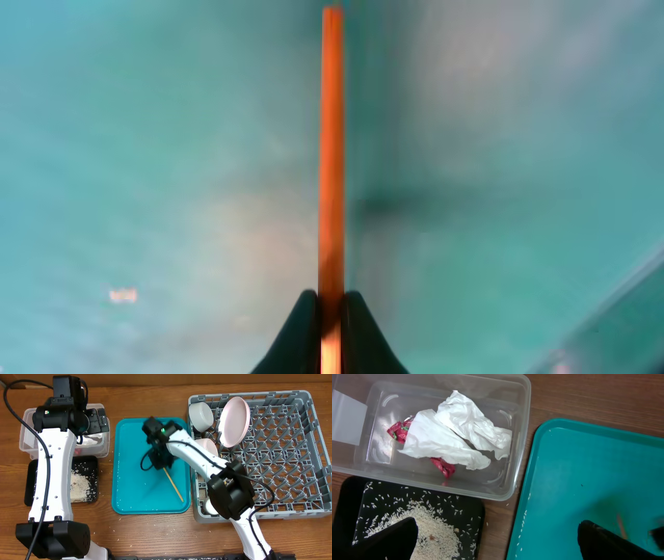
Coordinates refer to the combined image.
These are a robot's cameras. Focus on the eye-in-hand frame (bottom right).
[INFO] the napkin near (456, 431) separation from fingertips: 25.1 cm
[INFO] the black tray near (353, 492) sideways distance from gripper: left 29.2 cm
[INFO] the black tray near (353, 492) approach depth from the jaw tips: 20.7 cm
